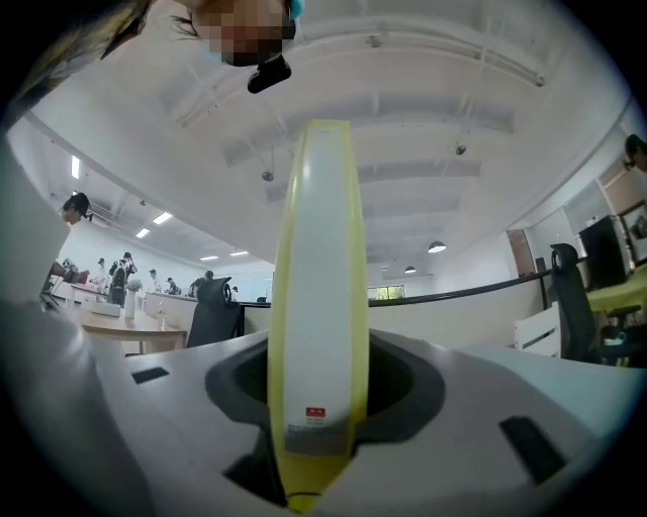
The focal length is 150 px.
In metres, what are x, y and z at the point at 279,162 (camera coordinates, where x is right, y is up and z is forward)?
(-0.887, 1.867, 2.678)

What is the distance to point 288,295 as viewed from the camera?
7.8cm

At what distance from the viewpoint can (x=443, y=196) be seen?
3305mm

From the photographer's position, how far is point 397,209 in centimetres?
399.6

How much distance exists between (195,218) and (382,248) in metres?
5.897

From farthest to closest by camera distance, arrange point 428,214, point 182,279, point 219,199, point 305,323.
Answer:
point 182,279
point 428,214
point 219,199
point 305,323

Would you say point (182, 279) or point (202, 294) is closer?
point (202, 294)

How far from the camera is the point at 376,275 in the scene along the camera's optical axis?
6.091 metres

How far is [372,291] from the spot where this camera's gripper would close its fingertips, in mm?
6281

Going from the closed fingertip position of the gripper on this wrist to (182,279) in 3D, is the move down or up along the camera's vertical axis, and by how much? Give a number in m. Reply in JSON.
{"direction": "down", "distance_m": 0.819}

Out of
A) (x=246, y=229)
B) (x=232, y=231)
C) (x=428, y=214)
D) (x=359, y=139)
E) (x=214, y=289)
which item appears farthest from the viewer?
(x=428, y=214)

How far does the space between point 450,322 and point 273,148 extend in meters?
3.252

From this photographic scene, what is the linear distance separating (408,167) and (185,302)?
4206mm

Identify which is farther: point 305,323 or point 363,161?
point 363,161

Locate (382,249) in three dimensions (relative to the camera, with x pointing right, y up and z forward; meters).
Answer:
(2.344, 0.247, 5.896)

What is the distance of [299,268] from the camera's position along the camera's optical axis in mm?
83

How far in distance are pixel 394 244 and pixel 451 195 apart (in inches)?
107.36

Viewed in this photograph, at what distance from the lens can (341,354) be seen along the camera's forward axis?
68 millimetres

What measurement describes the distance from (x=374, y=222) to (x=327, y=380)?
4.951 metres

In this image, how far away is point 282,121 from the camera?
75.16 inches

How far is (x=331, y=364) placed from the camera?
0.067 metres

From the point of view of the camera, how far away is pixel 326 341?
0.070 m

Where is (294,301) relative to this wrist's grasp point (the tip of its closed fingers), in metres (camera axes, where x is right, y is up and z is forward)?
(-0.008, 0.029, -0.030)

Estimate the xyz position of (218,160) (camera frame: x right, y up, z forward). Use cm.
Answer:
(-206.4, 188.5, 234.0)

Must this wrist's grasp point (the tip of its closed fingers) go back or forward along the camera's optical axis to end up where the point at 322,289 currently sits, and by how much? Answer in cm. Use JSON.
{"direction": "back", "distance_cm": 2.8}

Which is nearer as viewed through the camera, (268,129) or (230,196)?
(268,129)

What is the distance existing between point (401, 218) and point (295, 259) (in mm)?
4983
